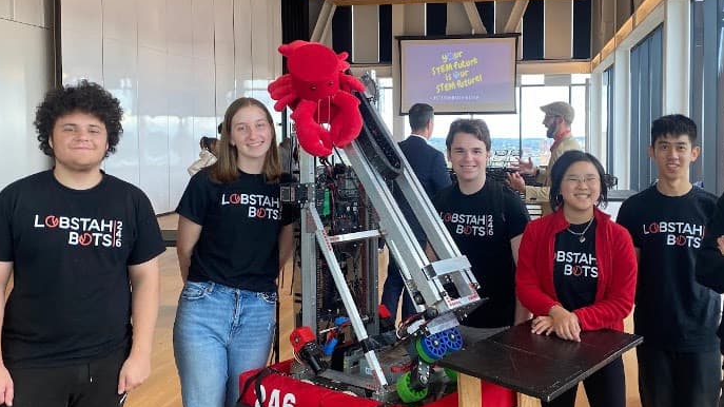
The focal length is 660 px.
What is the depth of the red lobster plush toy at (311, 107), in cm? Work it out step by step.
Edge pixels: (316, 42), (316, 157)
Actual span ≈ 29.1 cm
Apparent span = 157 − 42 = 115 px
Distance = focal length × actual span / apparent span = 660 × 29.1 / 115 = 167.0 cm
